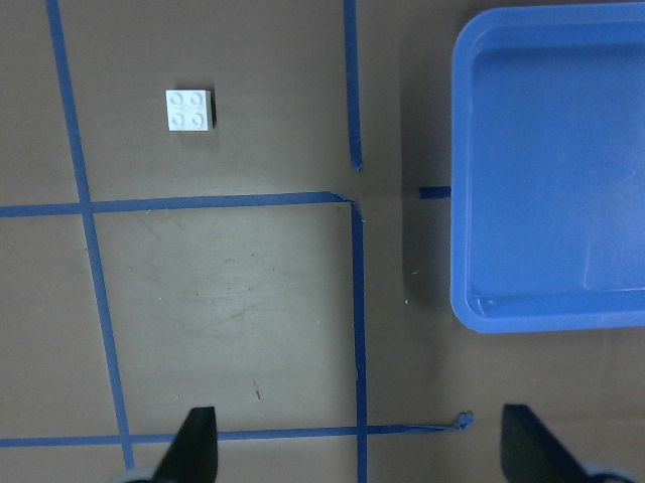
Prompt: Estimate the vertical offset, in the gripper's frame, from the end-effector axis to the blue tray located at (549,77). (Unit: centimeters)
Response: 17.0 up

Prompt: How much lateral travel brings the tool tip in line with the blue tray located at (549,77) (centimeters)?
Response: 17.5 right

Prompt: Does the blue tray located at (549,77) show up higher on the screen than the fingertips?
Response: yes

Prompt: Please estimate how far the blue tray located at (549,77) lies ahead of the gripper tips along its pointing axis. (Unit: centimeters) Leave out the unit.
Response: 25.5

